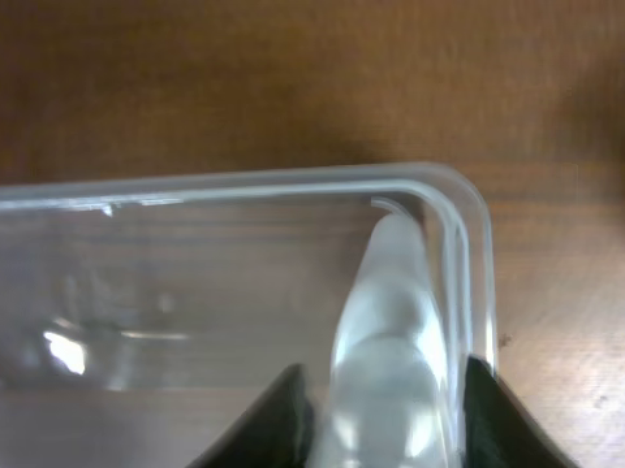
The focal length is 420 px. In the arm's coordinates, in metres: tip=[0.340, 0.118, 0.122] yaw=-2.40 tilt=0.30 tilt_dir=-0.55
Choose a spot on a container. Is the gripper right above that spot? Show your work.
Container: at (152, 287)
Where the gripper would land: (389, 262)
Gap right in the picture ≈ -0.134 m
Gap up in the picture ≈ -0.019 m
Picture right, in the arm's axes = (cos(yaw), sin(yaw)) = (cos(-2.40), sin(-2.40)) = (-0.737, -0.675)
Picture up, in the arm's axes = (-sin(yaw), cos(yaw)) = (0.675, -0.737)
Move = gap right × picture right + gap up × picture up = -0.134 × (-0.737, -0.675) + (-0.019) × (0.675, -0.737) = (0.086, 0.104) m
Target = tip + move = (0.340, 0.118) + (0.086, 0.104) = (0.426, 0.222) m
Length of the move = √(0.086² + 0.104²) = 0.135 m
Lined up (within 0.02 m)? 0.135 ≥ 0.02, so no
